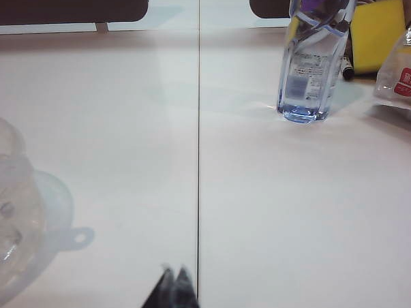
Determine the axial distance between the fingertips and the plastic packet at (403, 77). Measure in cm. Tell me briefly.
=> About 27.5 cm along the axis.
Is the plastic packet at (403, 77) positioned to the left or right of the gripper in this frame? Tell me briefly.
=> The plastic packet at (403, 77)? right.
